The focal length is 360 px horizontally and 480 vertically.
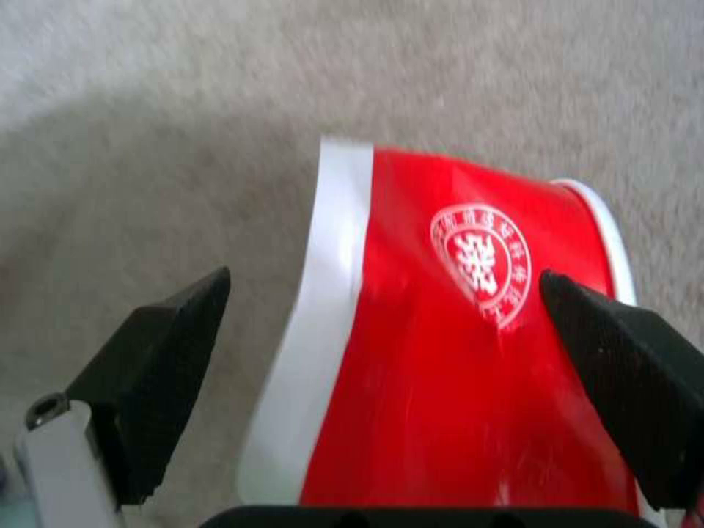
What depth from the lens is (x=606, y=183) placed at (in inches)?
7.99

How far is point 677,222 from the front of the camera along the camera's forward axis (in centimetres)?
19.7

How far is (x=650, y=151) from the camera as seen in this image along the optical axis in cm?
21.0

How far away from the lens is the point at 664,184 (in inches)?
8.07

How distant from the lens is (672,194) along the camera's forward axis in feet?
0.67

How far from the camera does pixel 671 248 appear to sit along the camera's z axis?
0.19 metres

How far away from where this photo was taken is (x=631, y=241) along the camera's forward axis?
19.4cm
